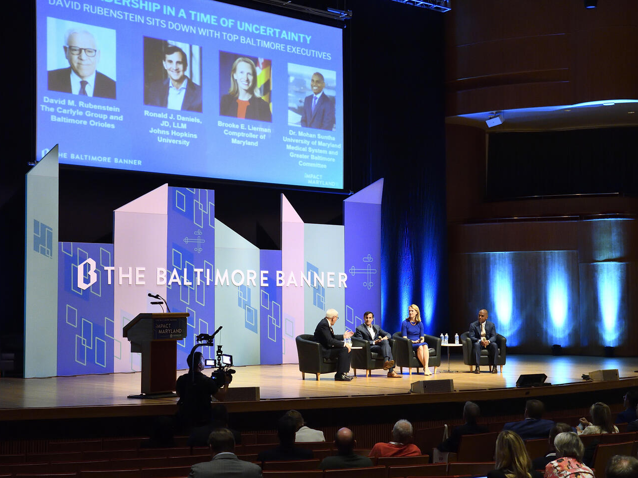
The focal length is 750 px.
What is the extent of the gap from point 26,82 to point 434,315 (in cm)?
771

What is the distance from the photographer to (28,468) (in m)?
3.51

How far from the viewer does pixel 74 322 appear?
9.35m

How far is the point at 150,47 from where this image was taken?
9980 millimetres

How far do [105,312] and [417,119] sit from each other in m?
6.67

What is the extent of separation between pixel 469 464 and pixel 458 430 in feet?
3.74

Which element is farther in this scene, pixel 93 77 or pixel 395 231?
pixel 395 231

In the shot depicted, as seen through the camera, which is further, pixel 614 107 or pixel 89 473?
pixel 614 107

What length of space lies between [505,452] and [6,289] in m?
7.74

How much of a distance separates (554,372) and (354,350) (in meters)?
2.65

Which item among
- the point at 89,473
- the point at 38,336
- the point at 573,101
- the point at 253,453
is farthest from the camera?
the point at 573,101

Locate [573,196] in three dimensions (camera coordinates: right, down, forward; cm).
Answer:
(475, -80, 1412)

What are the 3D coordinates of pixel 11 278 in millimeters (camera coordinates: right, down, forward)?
(-3805, 485, 9301)

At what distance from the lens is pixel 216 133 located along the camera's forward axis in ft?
34.5

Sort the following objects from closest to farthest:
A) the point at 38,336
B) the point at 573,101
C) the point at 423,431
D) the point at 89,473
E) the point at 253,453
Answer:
the point at 89,473
the point at 253,453
the point at 423,431
the point at 38,336
the point at 573,101

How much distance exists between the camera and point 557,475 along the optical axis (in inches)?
124

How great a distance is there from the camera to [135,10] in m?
9.91

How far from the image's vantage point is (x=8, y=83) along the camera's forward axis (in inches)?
366

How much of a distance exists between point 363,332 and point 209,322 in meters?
2.28

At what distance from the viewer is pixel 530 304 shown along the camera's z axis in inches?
528

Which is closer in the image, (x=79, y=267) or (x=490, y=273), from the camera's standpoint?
(x=79, y=267)

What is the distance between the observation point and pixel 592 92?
12723 mm

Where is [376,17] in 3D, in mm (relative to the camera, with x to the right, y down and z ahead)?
(992, -3818, 13002)
